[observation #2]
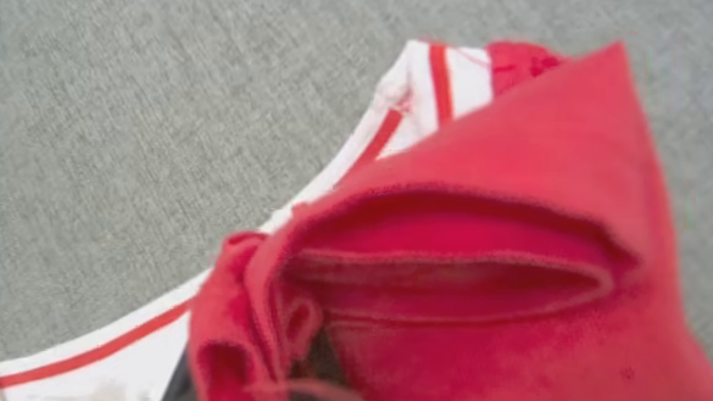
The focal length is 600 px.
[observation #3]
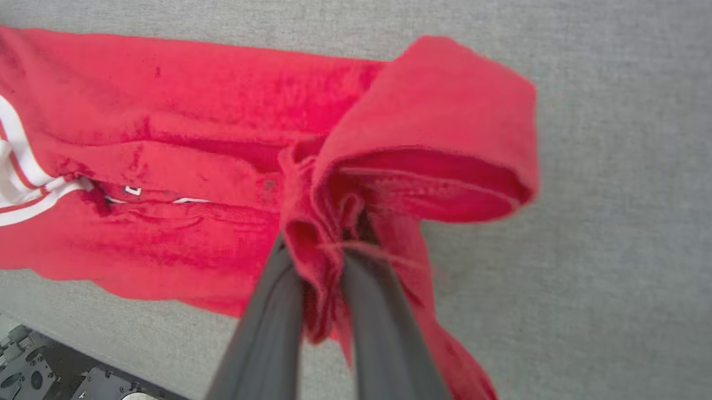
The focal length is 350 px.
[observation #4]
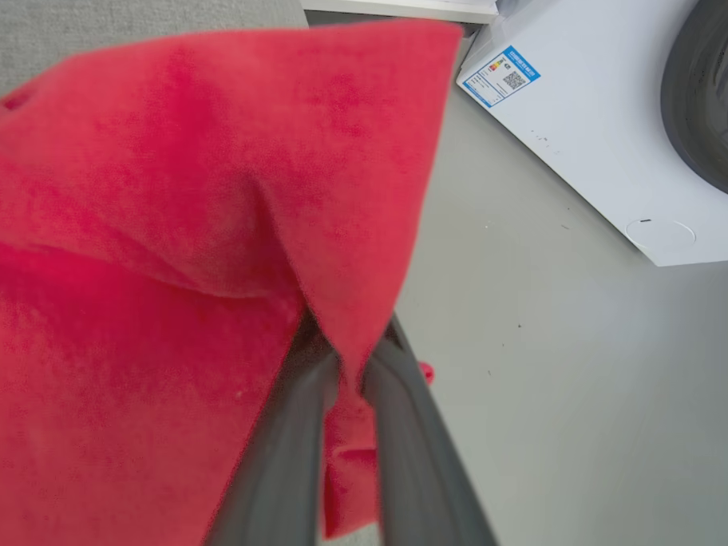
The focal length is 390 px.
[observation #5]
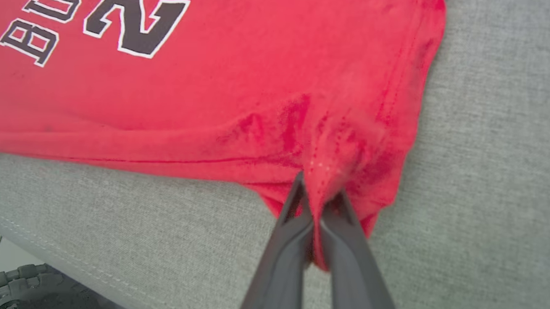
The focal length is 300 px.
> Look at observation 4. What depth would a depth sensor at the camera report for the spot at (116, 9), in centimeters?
15.2
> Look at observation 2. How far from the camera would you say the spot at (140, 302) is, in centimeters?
14.7
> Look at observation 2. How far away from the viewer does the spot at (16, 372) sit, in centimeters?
14.7
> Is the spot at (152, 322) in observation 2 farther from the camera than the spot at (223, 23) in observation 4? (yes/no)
no
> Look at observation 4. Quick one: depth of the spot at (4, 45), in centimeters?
12.9
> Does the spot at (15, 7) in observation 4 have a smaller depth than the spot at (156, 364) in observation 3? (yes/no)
yes
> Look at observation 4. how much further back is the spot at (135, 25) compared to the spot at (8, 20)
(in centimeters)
2.3
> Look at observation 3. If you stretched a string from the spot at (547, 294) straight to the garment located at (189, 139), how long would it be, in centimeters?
18.0
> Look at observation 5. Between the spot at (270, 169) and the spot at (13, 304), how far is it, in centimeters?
48.9
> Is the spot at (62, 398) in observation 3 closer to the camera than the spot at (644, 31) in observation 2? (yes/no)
no
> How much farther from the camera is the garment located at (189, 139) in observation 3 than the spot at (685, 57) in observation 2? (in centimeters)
2.3
